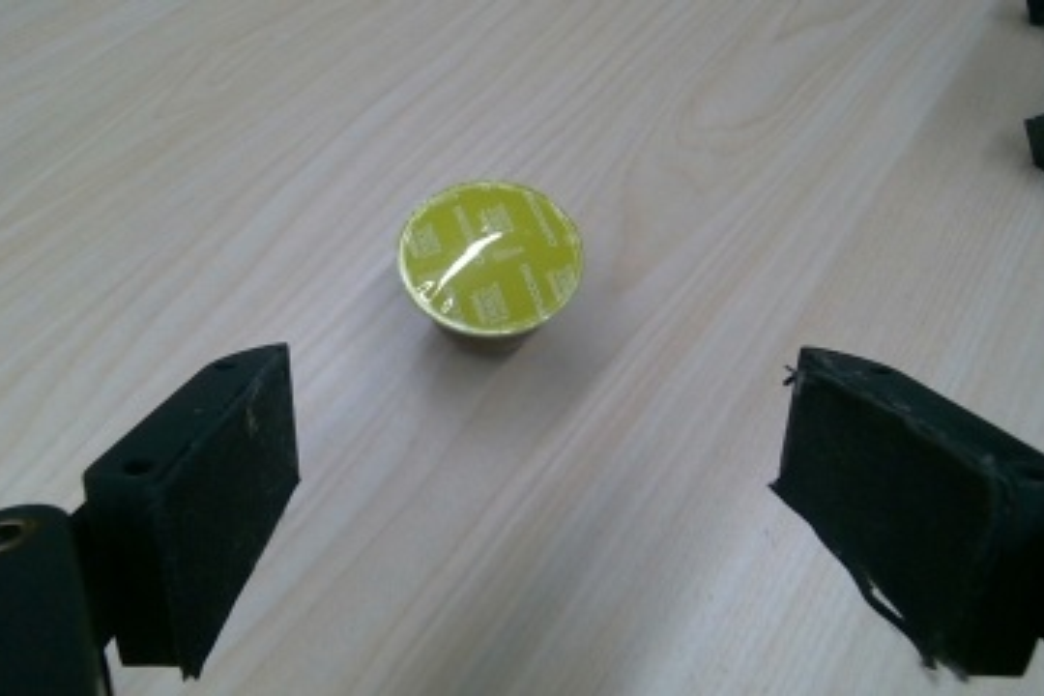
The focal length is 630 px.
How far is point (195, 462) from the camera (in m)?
0.07
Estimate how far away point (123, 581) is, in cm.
6.6
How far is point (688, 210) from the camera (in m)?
0.23
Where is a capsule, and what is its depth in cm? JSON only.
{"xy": [491, 259], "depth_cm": 17.8}
